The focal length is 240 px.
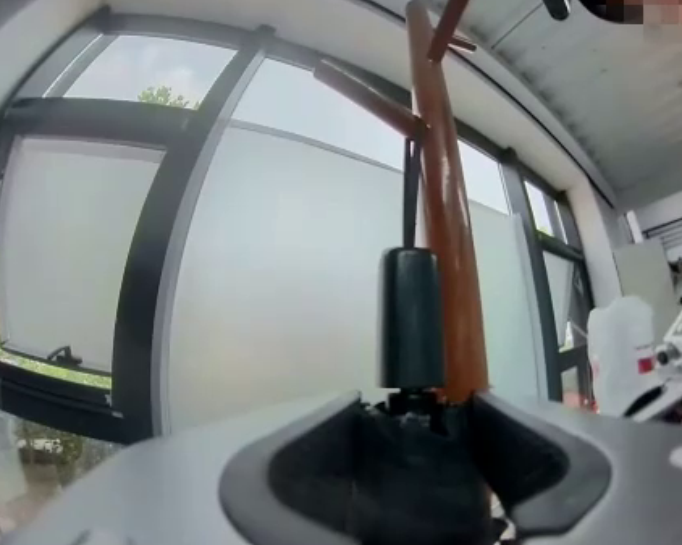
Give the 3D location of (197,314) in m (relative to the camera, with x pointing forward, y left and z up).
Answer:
(0.671, 0.403, -0.114)

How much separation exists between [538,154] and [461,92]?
2.805 feet

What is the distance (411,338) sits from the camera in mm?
98

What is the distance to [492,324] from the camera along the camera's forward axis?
97.7 centimetres

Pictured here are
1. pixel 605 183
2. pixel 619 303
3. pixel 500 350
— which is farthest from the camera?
pixel 605 183

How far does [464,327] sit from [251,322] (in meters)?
0.687

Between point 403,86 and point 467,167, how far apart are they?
60.8 cm

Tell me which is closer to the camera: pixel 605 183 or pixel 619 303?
pixel 619 303

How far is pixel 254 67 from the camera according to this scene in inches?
34.68

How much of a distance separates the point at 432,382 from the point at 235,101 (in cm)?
109.9

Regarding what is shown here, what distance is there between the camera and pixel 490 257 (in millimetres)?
1087

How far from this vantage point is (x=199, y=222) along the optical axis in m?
0.733

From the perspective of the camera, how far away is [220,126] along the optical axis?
776 mm

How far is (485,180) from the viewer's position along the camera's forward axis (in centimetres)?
130.4

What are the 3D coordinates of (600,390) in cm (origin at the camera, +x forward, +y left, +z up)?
(50.5, -89.3, -44.7)

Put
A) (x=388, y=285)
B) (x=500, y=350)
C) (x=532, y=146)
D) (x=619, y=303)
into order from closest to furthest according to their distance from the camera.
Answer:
1. (x=388, y=285)
2. (x=619, y=303)
3. (x=500, y=350)
4. (x=532, y=146)

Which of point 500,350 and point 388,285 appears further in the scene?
point 500,350

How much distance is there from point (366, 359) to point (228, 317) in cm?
43.2

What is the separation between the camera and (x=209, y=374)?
0.639 metres

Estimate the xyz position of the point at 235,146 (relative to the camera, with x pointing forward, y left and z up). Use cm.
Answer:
(82.5, 39.2, 43.8)

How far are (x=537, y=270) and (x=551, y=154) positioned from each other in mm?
1024

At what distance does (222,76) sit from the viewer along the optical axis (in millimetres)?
749

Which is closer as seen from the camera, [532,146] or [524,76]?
[524,76]
